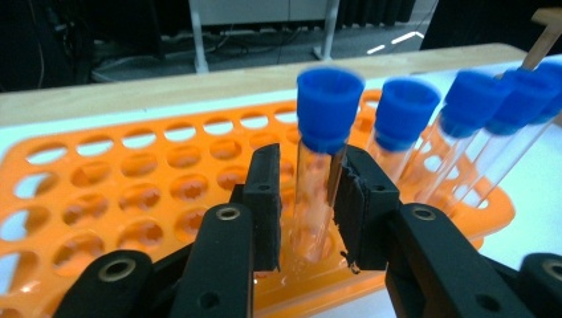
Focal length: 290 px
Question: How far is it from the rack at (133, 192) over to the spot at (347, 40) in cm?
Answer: 220.8

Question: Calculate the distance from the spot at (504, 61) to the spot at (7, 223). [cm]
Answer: 60.2

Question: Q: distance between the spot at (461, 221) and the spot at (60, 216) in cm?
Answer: 18.2

